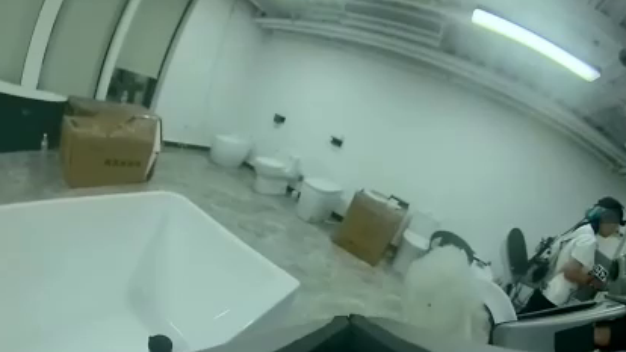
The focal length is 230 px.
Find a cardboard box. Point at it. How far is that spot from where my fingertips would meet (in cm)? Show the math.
Where the fingertips would meet: pixel (357, 309), depth ≈ 11.0 cm
Cardboard box: pixel (369, 227), depth ≈ 244.5 cm
Forward = object depth − fingertip depth = 244.5 − 11.0 = 233.5 cm
Right of the fingertips ≈ 29.0 cm
Down from the fingertips ≈ 19.5 cm
Straight-line distance = √(forward² + right² + down²) = √(233.5² + 29.0² + 19.5²) = 236.1 cm
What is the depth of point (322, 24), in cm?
295.6
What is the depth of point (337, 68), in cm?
331.4
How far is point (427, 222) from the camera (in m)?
2.683
